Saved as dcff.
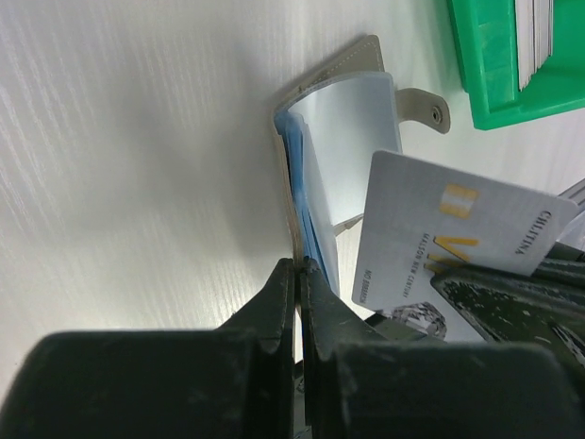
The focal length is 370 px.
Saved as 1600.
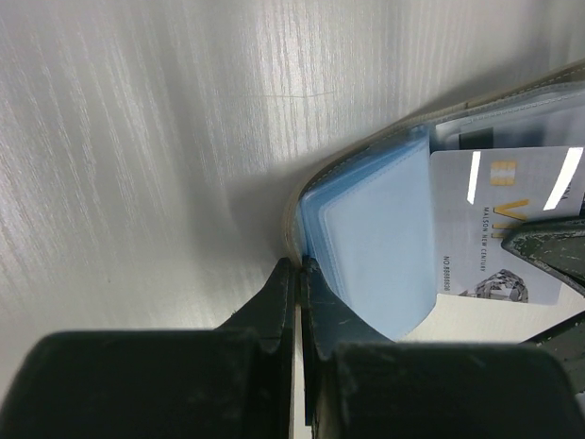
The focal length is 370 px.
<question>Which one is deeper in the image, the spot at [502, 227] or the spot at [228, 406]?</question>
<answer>spot at [502, 227]</answer>
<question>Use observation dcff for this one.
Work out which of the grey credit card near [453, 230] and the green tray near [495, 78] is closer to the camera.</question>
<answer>grey credit card</answer>
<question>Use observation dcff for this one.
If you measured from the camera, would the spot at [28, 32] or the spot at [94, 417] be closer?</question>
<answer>spot at [94, 417]</answer>
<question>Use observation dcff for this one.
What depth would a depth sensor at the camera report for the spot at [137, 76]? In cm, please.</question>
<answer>14.2</answer>
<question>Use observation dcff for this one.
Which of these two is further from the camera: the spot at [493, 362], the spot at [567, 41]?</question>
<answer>spot at [567, 41]</answer>
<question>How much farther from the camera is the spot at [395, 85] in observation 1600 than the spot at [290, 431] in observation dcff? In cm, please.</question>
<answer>6.2</answer>
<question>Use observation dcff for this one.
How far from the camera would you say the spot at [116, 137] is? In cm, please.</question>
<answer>14.6</answer>
